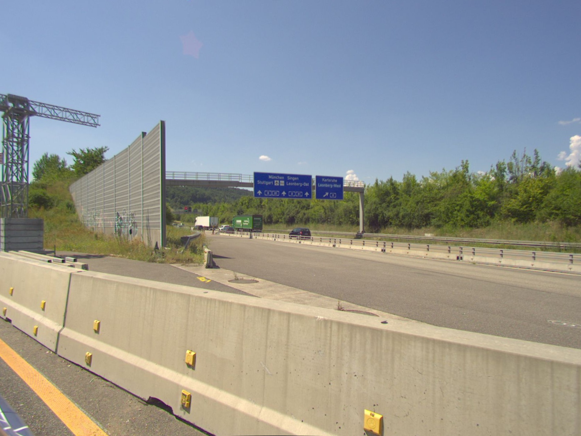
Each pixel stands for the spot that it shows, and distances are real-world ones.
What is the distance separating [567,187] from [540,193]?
341 cm

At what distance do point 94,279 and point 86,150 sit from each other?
53614 mm

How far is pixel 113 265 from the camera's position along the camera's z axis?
41.5 feet

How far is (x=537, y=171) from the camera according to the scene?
4383 cm

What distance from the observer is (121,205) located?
23.8 metres

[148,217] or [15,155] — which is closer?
[15,155]

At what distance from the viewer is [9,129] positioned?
15177mm

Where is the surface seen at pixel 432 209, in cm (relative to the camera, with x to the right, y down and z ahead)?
(1918, -116, 4982)

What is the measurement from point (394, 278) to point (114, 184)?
851 inches

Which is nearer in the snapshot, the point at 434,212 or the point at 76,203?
the point at 76,203

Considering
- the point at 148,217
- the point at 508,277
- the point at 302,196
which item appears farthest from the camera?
the point at 302,196

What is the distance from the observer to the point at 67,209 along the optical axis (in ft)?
133

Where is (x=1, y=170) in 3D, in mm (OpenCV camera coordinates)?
(-12828, -2020, 15642)

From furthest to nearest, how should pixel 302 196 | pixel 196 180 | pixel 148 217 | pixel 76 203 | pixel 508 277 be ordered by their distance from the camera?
pixel 302 196
pixel 196 180
pixel 76 203
pixel 148 217
pixel 508 277

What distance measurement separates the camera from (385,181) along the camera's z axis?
6080cm

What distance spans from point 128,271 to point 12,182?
26.3ft

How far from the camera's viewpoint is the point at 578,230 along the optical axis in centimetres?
3457

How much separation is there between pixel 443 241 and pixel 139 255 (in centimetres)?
3615

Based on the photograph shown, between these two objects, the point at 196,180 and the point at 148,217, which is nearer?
the point at 148,217

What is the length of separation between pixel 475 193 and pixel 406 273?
3811 centimetres

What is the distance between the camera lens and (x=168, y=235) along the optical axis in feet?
56.0

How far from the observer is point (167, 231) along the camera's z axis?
1687cm

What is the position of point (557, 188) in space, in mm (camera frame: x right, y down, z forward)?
(28737, -3099, 39975)
